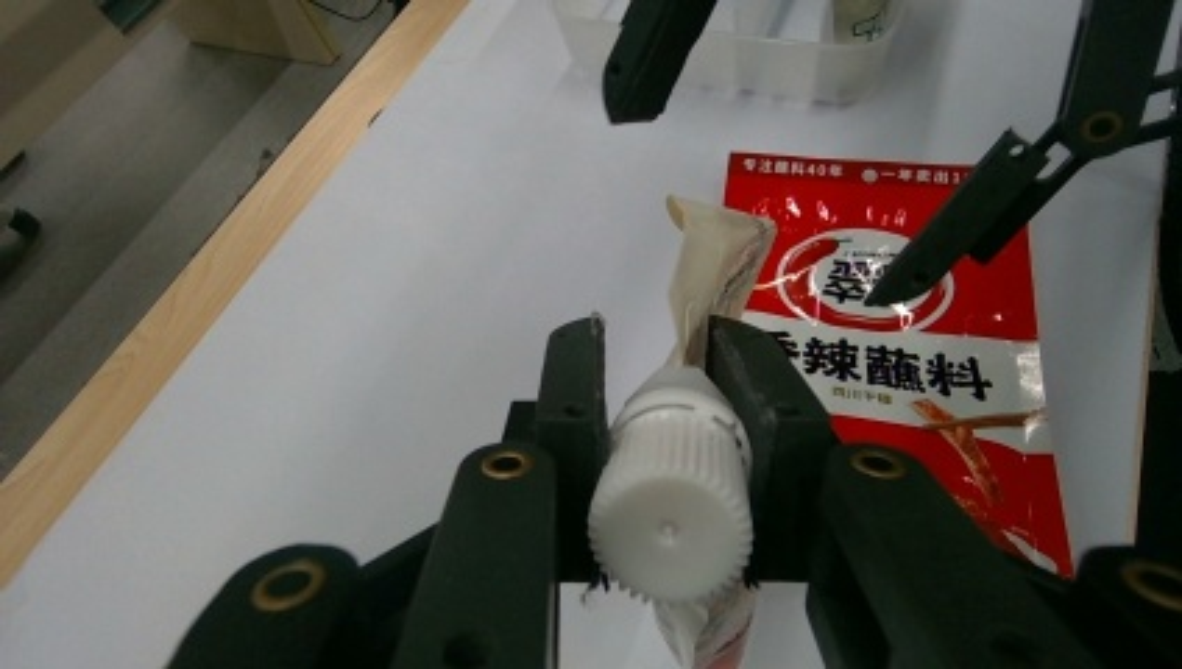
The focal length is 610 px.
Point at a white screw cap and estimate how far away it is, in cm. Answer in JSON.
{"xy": [670, 483], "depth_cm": 7.4}
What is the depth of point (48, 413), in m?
1.203
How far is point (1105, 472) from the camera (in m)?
0.255
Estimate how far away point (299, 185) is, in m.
0.475
